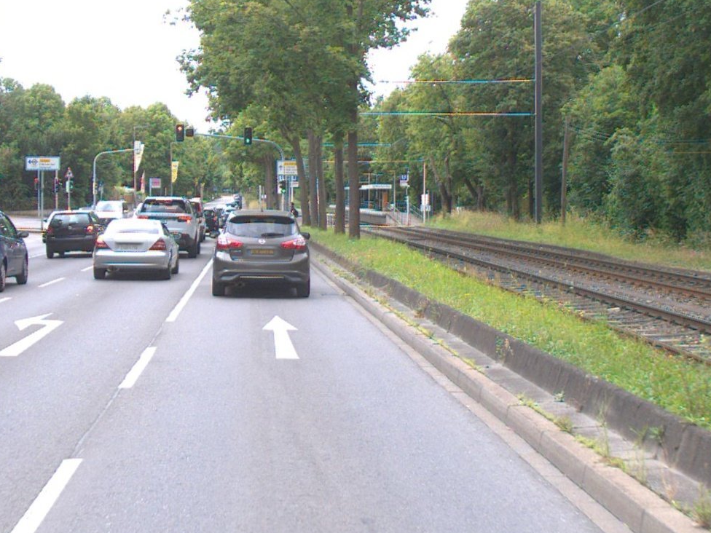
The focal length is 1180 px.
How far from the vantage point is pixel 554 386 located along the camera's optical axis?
9.42 meters

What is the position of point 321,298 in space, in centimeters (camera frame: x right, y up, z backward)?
(-62, -55, -2138)

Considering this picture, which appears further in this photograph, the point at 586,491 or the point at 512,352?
the point at 512,352

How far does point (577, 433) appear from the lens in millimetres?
7774

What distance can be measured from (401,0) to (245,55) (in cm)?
903

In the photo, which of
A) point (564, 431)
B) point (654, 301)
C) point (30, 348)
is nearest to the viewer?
point (564, 431)

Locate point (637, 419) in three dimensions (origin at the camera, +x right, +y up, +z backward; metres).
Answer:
(1.78, -0.92, -7.59)

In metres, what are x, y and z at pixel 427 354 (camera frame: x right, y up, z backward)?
(0.79, -0.92, -13.06)

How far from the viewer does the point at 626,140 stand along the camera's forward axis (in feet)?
165

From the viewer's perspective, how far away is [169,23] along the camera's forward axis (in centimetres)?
3750

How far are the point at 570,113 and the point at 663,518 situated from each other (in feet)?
168

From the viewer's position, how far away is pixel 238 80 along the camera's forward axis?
3803cm

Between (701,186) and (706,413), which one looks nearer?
(706,413)

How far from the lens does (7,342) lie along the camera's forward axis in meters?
13.7

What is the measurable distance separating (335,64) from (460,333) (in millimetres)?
25081

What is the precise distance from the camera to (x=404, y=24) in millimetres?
47819

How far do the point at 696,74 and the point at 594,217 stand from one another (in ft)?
70.3

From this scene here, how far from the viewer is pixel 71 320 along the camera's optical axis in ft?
54.4

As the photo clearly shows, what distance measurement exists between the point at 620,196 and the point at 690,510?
45.5 meters

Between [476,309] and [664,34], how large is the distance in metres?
22.8

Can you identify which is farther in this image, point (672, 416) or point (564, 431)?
point (564, 431)

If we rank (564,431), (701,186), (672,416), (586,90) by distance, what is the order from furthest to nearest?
1. (586,90)
2. (701,186)
3. (564,431)
4. (672,416)

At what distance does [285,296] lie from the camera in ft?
71.3
